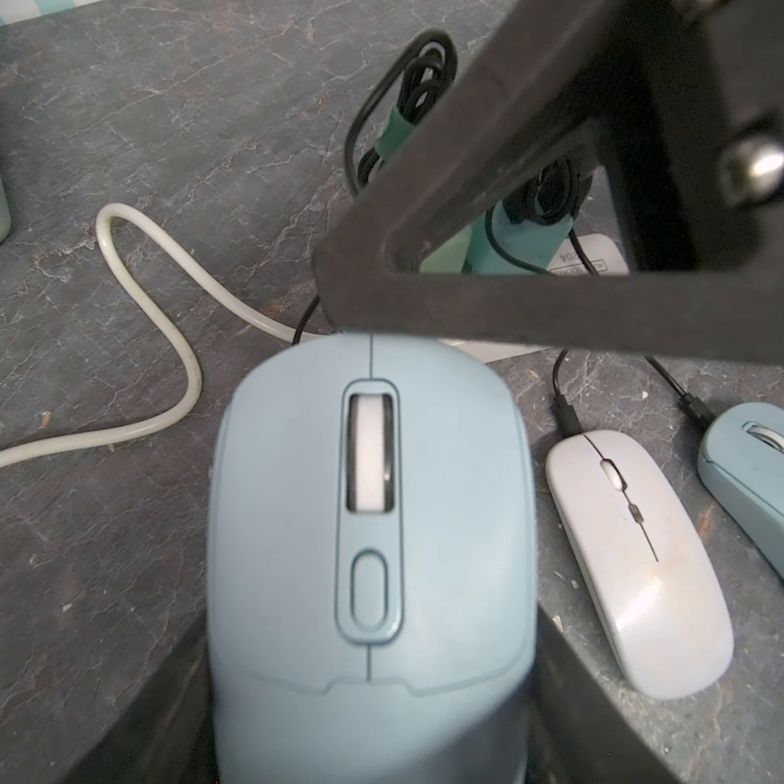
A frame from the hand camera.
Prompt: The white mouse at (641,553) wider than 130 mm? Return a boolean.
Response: false

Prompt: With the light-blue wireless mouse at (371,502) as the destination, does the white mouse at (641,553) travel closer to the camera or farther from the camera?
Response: closer

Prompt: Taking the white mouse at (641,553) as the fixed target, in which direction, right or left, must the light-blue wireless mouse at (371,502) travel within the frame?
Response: right

